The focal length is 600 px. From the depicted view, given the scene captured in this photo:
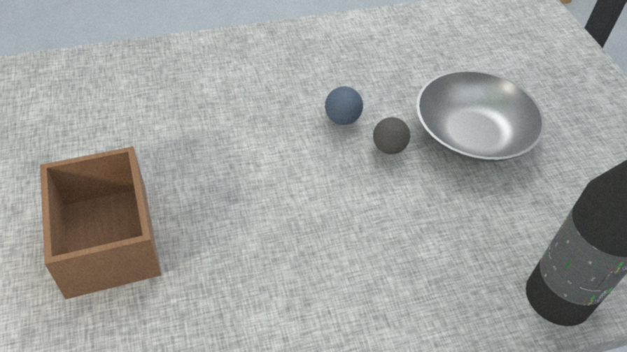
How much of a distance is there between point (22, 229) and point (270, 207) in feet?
0.78

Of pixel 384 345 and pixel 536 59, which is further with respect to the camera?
pixel 536 59

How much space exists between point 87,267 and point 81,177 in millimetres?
104

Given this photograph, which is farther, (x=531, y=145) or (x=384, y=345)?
(x=531, y=145)

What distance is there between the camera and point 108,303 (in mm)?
524

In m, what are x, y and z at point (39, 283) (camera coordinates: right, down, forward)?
(-0.245, 0.097, 0.534)

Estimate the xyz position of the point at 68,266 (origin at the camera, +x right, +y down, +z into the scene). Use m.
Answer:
(-0.201, 0.074, 0.491)

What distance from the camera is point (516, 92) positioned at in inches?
26.82

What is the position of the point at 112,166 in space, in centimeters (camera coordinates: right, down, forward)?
(-19.1, -0.9, 56.7)

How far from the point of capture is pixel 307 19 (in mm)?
799

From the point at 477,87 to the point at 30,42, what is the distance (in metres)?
1.61

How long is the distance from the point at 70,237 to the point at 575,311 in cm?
45.7

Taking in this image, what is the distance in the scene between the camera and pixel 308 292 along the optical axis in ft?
1.77

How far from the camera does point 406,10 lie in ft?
2.69

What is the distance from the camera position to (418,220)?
0.59 meters

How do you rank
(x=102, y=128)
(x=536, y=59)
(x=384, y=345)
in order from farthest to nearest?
(x=536, y=59)
(x=102, y=128)
(x=384, y=345)

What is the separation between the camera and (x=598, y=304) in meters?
0.50

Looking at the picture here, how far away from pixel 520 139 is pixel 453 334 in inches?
9.77

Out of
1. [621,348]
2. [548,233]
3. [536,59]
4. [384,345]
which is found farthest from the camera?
[621,348]

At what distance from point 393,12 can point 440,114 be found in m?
0.20

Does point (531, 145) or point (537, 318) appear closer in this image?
point (537, 318)

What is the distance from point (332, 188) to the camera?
2.024 feet

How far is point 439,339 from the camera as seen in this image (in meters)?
0.52
